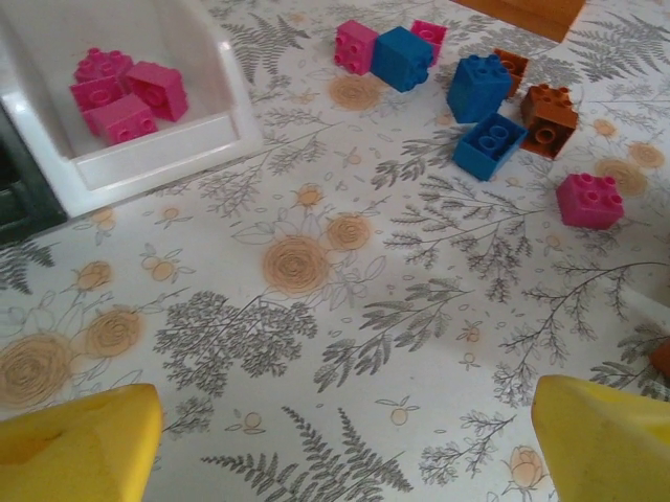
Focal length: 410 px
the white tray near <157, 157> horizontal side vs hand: left
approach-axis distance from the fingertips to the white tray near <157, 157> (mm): 168
